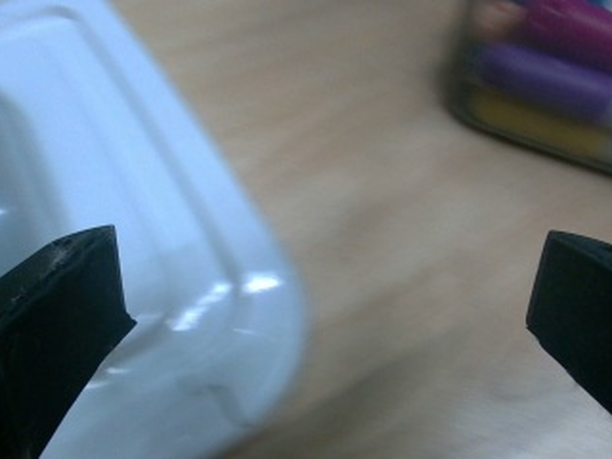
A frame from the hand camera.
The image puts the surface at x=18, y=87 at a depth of 7.8 inches.
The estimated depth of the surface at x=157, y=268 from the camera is 6.0 inches.
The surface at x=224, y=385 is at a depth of 5.2 inches.
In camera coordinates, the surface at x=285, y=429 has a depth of 5.0 inches.
